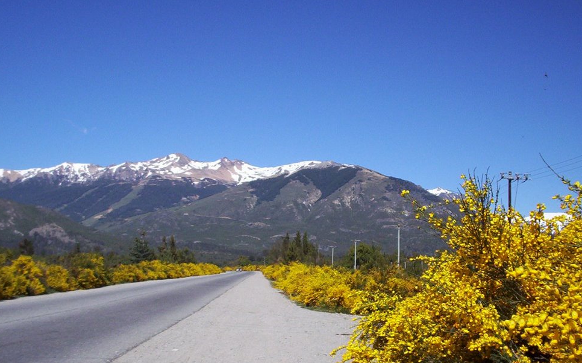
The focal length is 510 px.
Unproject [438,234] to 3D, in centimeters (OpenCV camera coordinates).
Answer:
(169, 61, 582)

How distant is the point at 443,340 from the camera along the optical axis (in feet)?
16.9

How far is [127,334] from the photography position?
11079 mm

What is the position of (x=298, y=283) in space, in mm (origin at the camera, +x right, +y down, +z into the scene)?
(393, 5314, 26499)

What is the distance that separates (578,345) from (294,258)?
6089 centimetres

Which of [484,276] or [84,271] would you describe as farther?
[84,271]

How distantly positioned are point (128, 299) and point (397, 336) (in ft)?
54.7

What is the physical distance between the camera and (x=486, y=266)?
5.16 metres

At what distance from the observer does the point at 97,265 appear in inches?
1270

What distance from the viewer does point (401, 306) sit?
20.4ft

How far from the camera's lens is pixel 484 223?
5.36 meters

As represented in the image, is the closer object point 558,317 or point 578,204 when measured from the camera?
point 558,317

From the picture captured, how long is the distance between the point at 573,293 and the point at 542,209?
2180 mm

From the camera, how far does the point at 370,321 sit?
6.26 m

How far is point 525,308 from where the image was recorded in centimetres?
437

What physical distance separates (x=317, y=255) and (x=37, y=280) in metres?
53.0

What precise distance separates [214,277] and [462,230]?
185 ft

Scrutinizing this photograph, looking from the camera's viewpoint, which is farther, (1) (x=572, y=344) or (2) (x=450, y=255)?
(2) (x=450, y=255)

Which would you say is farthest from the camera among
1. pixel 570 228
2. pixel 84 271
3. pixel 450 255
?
pixel 84 271

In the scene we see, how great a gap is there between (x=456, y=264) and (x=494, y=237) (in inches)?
24.6

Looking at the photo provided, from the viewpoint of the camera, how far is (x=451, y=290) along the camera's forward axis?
5168 millimetres

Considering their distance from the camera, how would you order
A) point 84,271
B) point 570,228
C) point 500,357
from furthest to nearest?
point 84,271 → point 570,228 → point 500,357

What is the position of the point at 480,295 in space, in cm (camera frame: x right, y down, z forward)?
(180, 108, 483)
